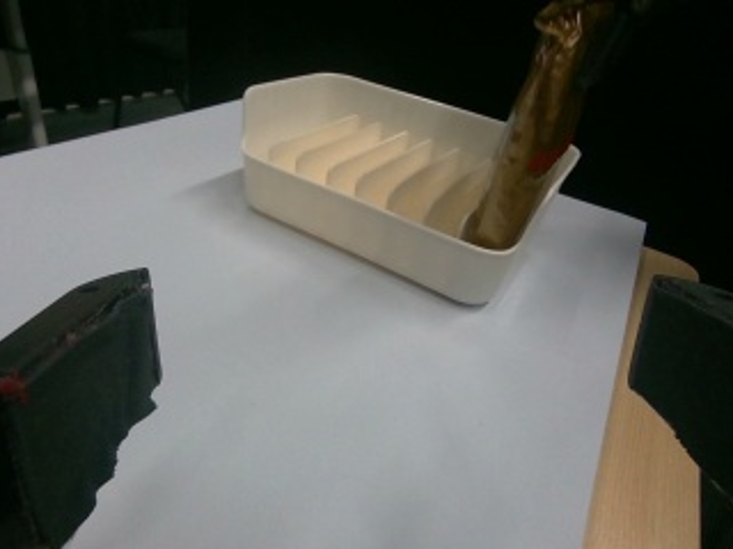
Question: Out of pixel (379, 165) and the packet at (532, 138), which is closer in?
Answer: The packet at (532, 138)

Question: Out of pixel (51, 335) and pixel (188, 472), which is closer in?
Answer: Pixel (51, 335)

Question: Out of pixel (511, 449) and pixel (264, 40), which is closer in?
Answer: Pixel (511, 449)

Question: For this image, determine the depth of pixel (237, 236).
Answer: 37 cm

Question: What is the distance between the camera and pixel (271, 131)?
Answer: 41 cm

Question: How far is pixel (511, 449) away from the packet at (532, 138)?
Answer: 17 cm

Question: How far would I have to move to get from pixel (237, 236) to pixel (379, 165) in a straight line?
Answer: 12 cm

